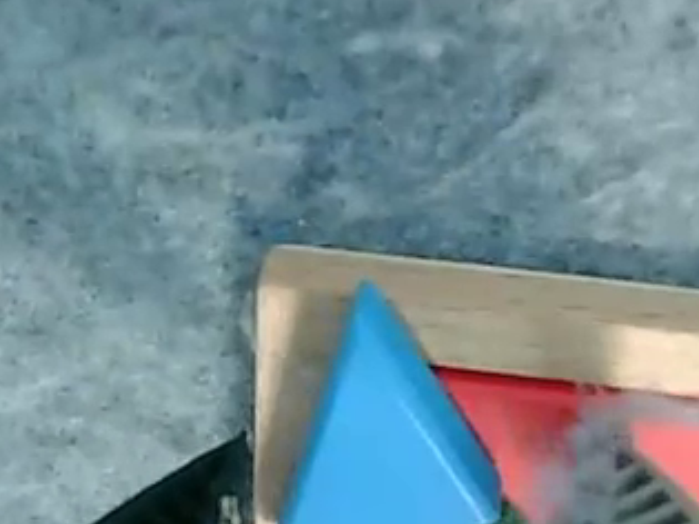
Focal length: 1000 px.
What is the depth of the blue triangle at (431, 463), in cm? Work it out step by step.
Real size ≈ 2.3 cm
Opposite edges: (314, 424), (499, 486)
Apparent size = sqrt((499 - 314)^2 + (486 - 424)^2) = 195 px
Depth = focal length * real size / apparent size = 1000 * 2.3 / 195 = 11.8 cm
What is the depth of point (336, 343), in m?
0.120
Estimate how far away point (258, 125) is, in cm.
11.3
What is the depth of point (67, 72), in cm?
11.3
